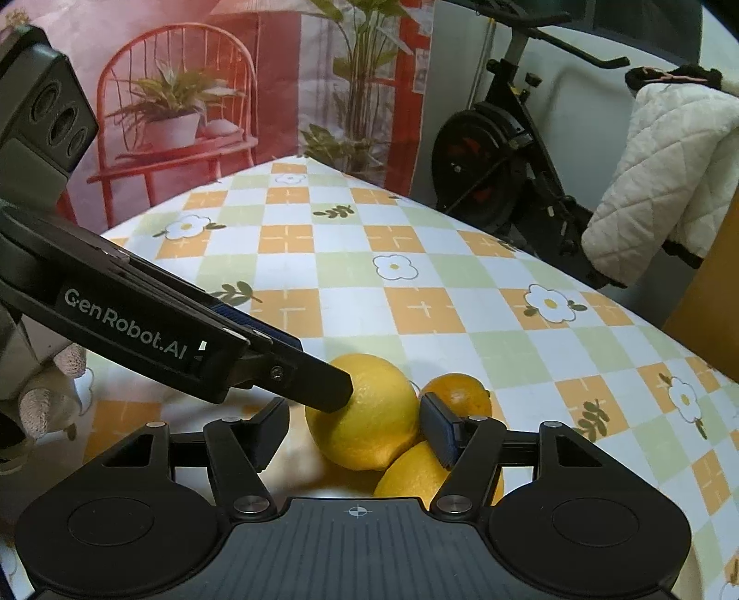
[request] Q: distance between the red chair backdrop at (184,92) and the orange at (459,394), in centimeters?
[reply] 87.9cm
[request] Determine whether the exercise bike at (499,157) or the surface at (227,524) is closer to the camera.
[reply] the surface at (227,524)
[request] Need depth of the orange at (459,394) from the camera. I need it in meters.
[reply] 0.174m
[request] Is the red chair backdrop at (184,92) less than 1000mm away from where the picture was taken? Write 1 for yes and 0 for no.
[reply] 1
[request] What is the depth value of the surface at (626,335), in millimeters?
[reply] 275mm
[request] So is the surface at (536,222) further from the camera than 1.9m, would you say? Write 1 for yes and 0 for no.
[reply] 0
